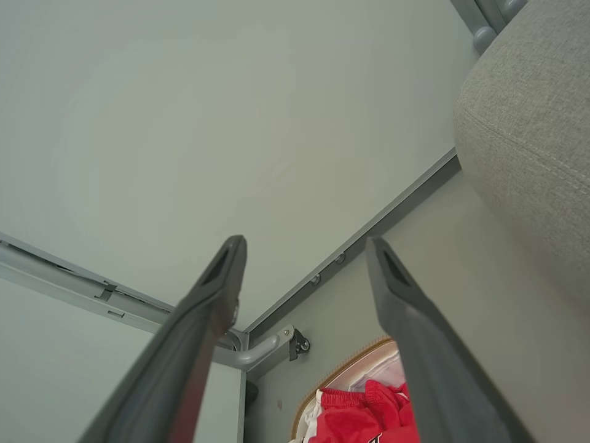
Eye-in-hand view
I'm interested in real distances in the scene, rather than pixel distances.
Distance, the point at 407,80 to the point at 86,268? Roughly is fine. 848 millimeters
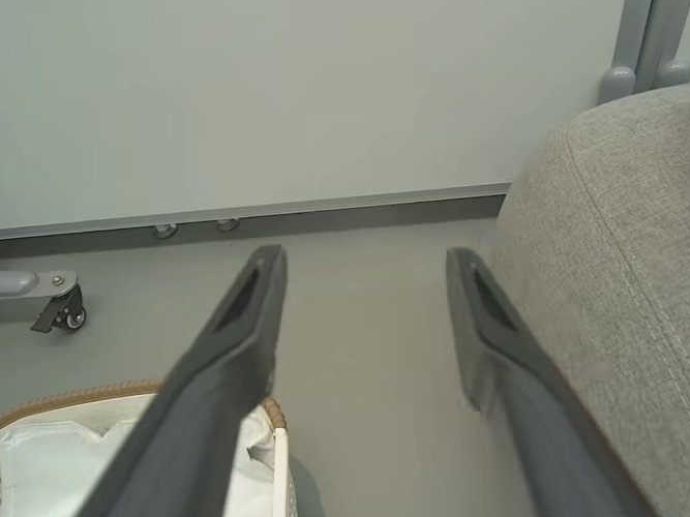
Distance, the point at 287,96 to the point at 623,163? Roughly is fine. 417 millimeters
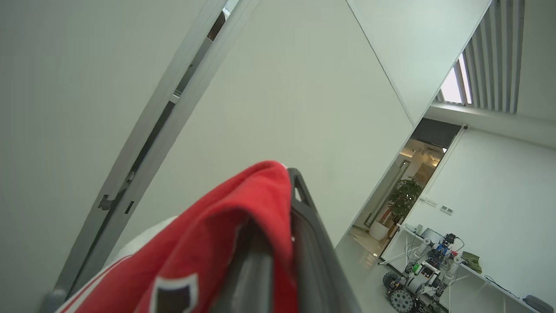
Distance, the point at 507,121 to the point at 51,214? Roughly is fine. 3800 millimeters
